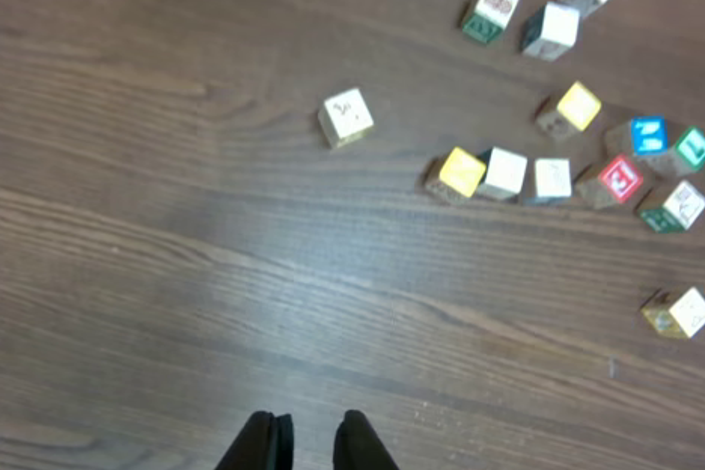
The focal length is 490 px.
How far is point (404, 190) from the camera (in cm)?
40.6
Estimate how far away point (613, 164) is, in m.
0.40
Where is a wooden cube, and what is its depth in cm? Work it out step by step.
Location: (550, 38)
Opposite edges: (525, 24), (576, 38)
Size in the image = √((576 - 525)² + (38 - 24)²) = 53 px
Actual size ≈ 4.3 cm
Distance = focal length × actual size / size in the image = 490 × 4.3 / 53 = 39.8 cm
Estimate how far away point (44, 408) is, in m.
0.36
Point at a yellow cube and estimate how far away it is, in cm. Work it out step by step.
Location: (455, 175)
Opposite edges: (441, 198), (470, 156)
Size in the image = √((470 - 441)² + (198 - 156)²) = 51 px
Actual size ≈ 3.9 cm
Distance = focal length × actual size / size in the image = 490 × 3.9 / 51 = 37.5 cm
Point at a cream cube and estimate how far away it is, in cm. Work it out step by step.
Location: (502, 181)
Opposite edges: (499, 200), (504, 150)
Size in the image = √((504 - 499)² + (200 - 150)²) = 50 px
Actual size ≈ 4.0 cm
Distance = focal length × actual size / size in the image = 490 × 4.0 / 50 = 39.2 cm
